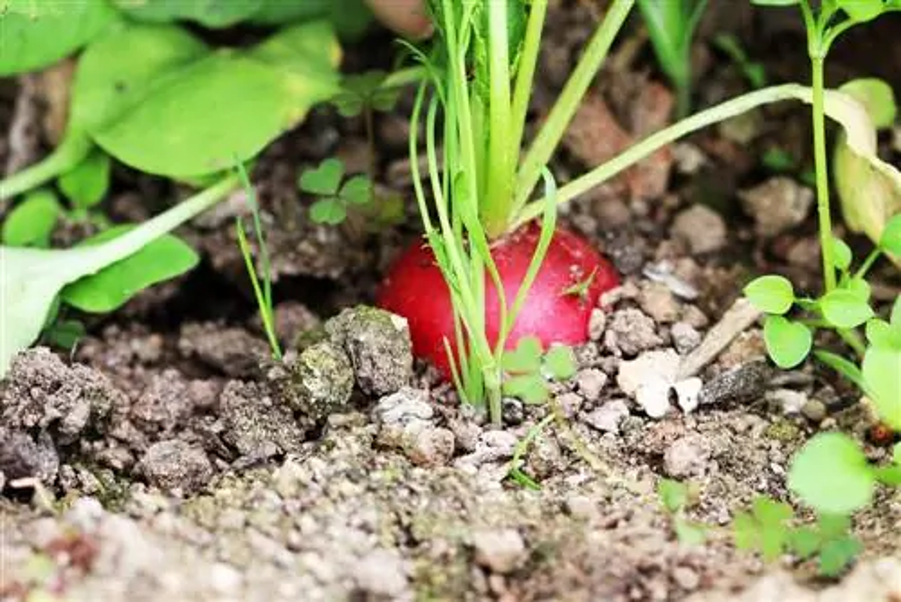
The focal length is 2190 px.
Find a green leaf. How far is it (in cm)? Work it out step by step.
Location: (202, 94)
Opposite edges: (80, 121), (336, 72)
Size in the image = √((336 − 80)² + (121 − 72)²) = 261 px
Real size ≈ 3.8 cm
Distance = focal length × real size ÷ size in the image = 2190 × 3.8 ÷ 261 = 31.9 cm
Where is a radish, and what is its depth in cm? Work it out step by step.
Location: (512, 260)
Opposite edges: (379, 305), (617, 278)
Size in the image = √((617 − 379)² + (305 − 278)²) = 240 px
Real size ≈ 3.2 cm
Distance = focal length × real size ÷ size in the image = 2190 × 3.2 ÷ 240 = 29.2 cm
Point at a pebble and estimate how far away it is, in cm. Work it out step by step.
Location: (777, 204)
Opposite edges: (745, 211), (811, 197)
Size in the image = √((811 − 745)² + (211 − 197)²) = 67 px
Real size ≈ 1.0 cm
Distance = focal length × real size ÷ size in the image = 2190 × 1.0 ÷ 67 = 32.7 cm
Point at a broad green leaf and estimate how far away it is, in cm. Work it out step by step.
Location: (128, 273)
Opposite edges: (63, 300), (188, 246)
Size in the image = √((188 − 63)² + (300 − 246)²) = 136 px
Real size ≈ 1.9 cm
Distance = focal length × real size ÷ size in the image = 2190 × 1.9 ÷ 136 = 30.6 cm
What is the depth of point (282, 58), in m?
0.324
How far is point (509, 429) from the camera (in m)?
0.280
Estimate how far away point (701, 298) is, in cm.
30.8
